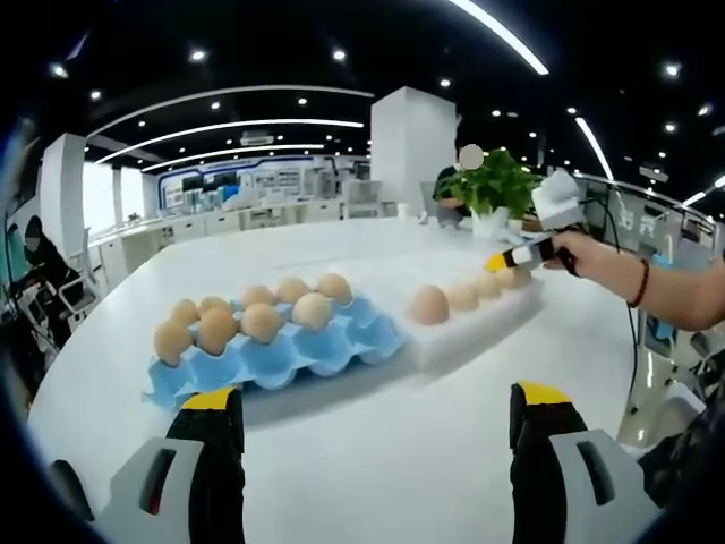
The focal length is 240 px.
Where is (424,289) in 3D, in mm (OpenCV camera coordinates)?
(55, 13, 247)

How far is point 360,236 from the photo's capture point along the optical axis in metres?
0.80

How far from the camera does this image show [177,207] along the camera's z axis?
4.27 meters

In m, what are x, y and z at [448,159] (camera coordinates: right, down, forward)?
(1.256, -1.934, 3.463)

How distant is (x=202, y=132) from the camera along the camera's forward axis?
12.862ft

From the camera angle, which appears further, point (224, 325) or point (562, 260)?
point (562, 260)

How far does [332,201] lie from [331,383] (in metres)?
2.83

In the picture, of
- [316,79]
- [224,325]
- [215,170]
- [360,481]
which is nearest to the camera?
[360,481]

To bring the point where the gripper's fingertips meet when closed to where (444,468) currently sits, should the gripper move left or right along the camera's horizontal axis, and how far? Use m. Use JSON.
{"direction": "right", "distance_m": 0.050}

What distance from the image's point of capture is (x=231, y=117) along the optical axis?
11.639 feet

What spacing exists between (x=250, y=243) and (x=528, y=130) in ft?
18.38

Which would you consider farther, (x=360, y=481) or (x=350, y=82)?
(x=350, y=82)

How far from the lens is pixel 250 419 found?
146mm

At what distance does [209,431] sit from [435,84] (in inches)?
175.39

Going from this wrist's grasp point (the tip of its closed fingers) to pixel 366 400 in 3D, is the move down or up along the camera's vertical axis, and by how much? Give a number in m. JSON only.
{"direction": "down", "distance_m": 0.049}

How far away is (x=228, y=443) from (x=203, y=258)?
0.67 m

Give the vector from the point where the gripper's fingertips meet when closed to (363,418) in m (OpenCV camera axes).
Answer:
(-0.004, 0.056, 0.035)

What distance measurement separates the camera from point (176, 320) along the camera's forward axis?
0.619ft

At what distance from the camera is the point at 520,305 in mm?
286

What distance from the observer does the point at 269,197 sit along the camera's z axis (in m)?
3.03

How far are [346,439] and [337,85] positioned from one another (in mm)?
4473

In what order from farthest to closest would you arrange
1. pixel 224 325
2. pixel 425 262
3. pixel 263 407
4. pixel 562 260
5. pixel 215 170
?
1. pixel 215 170
2. pixel 425 262
3. pixel 562 260
4. pixel 224 325
5. pixel 263 407

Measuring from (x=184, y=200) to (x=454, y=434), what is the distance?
6.38 meters

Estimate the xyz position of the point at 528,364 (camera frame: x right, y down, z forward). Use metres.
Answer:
(0.166, 0.091, 0.202)

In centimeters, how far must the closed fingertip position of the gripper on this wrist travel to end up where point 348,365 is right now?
10.0

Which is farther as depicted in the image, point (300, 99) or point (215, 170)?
point (215, 170)

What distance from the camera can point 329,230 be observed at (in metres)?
0.90
